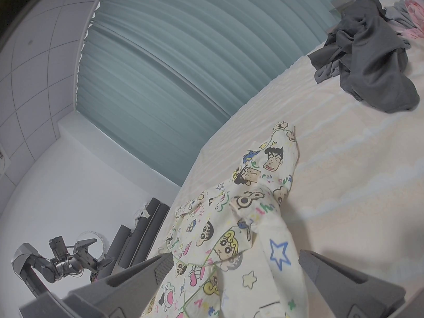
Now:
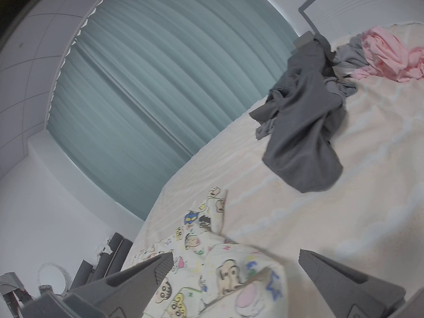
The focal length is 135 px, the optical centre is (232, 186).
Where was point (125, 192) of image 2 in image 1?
[161, 159]
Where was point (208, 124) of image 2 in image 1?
[246, 84]
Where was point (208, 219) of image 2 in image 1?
[279, 149]
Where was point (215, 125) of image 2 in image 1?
[252, 85]
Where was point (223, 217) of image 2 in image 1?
[298, 146]
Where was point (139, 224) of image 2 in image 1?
[177, 187]
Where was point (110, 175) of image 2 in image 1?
[147, 143]
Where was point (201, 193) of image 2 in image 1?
[257, 137]
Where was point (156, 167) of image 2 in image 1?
[193, 132]
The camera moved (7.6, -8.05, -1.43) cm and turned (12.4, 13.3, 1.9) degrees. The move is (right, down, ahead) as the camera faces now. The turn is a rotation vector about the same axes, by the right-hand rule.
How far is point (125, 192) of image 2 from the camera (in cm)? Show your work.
Same point in image 1: (161, 159)
Lens distortion: too large to triangulate
Depth by eye: about 180.1 cm
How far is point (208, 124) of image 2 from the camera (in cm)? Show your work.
Same point in image 1: (246, 84)
Lens distortion: too large to triangulate
Depth by eye: about 130.8 cm
